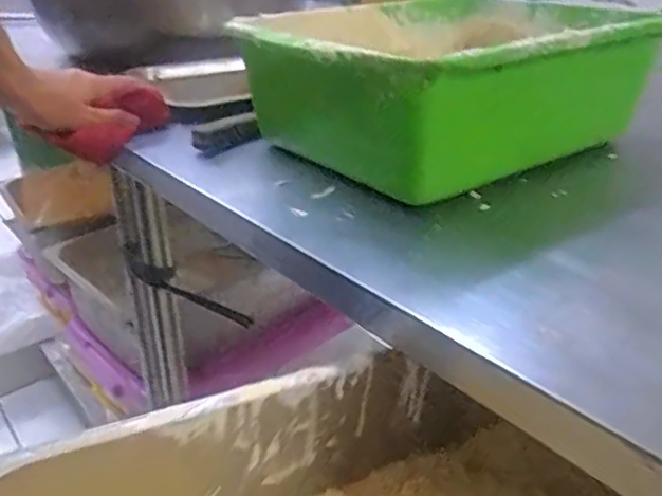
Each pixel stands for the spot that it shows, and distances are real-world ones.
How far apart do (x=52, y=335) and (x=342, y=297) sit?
1.405 m

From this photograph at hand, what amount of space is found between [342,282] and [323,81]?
0.171 metres

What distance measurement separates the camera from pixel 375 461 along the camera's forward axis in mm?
462

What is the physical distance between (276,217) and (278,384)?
140 mm

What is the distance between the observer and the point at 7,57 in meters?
0.551

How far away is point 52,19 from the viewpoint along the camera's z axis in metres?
1.044

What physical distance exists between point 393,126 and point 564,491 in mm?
290

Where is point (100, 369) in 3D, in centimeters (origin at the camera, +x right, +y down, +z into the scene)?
(-39.4, 20.7, 107.7)

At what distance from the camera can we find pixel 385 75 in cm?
42.8

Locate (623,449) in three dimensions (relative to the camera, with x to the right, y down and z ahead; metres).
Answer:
(0.125, 0.086, 0.279)

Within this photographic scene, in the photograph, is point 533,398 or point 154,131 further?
point 154,131

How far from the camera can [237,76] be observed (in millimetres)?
932

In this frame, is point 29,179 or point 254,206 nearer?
point 254,206

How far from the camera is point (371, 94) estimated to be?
1.478 feet

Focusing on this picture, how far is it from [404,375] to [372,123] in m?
0.184

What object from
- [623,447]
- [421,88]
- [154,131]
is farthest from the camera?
[154,131]

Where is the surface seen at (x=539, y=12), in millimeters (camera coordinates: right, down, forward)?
(223, -253, 668)

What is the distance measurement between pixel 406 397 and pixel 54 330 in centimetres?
138.5

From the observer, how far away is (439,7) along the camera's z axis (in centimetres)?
75.7

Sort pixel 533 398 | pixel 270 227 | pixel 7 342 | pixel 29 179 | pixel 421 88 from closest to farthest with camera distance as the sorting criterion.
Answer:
pixel 533 398 < pixel 421 88 < pixel 270 227 < pixel 29 179 < pixel 7 342

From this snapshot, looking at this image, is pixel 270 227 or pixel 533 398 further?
pixel 270 227

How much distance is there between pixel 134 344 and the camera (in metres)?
0.916

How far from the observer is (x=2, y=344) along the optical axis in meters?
1.615
